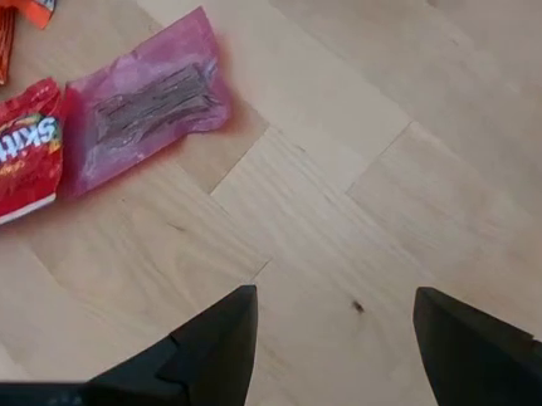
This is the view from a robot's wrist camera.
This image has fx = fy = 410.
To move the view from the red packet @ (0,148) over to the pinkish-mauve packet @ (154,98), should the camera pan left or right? Right
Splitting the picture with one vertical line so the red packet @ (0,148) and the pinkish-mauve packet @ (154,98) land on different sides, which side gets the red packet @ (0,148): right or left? Left
